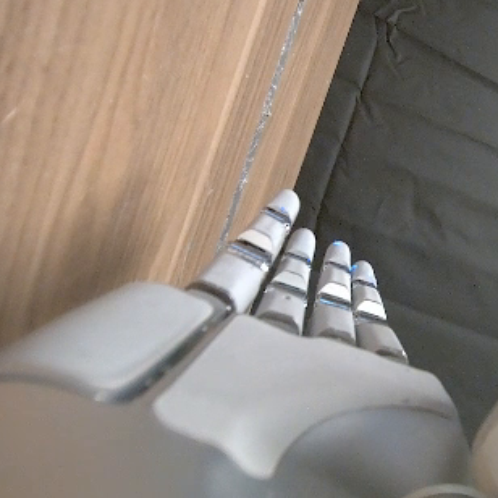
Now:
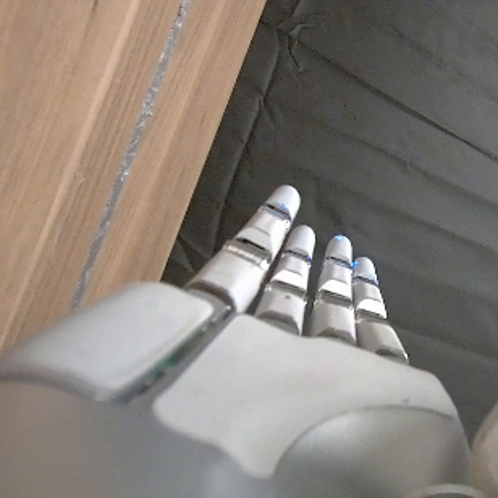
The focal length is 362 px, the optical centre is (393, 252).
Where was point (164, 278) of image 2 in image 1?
hidden
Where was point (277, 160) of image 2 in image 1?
[373, 159]
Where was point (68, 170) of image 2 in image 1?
[199, 182]
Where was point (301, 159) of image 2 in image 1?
[398, 157]
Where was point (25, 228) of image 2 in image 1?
[160, 249]
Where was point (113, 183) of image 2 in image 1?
[234, 192]
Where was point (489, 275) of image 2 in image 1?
out of view
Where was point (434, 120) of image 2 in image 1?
out of view
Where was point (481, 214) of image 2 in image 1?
out of view
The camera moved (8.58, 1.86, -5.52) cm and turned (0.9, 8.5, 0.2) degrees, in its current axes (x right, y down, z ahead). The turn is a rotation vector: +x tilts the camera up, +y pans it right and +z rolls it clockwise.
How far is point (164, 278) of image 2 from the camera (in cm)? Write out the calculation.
Match in image 1: hidden, so can't triangulate
Estimated depth ≈ 62.0 cm
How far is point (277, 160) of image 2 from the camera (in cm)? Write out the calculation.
Match in image 1: (373, 159)
Lens distortion: small, but non-square pixels can throw off triangulation
Estimated depth ≈ 64.8 cm
